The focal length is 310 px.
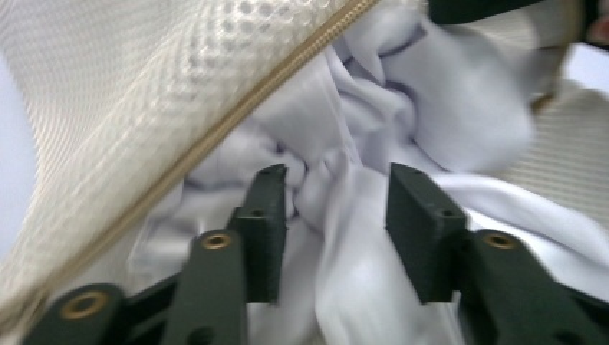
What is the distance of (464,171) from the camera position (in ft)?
0.483

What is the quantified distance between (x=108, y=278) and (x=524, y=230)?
16.3cm

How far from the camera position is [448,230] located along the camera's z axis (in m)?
0.070

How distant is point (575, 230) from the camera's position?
124 mm

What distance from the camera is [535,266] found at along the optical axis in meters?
0.058

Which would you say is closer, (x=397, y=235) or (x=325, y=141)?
(x=397, y=235)

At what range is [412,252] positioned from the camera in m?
0.081

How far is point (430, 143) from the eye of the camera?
15.3cm

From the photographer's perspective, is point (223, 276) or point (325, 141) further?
point (325, 141)

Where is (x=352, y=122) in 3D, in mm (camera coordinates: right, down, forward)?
(24, -24, 153)

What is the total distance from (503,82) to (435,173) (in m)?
0.047

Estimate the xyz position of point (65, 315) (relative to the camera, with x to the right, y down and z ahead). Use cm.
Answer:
(-4.0, 2.4, 5.1)

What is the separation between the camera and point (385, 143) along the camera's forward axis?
0.515 ft

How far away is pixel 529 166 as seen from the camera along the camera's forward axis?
167 millimetres

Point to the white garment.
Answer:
(431,122)

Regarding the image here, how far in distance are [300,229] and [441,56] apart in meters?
0.088

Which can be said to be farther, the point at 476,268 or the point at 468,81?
the point at 468,81

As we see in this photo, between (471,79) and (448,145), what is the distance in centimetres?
3.3
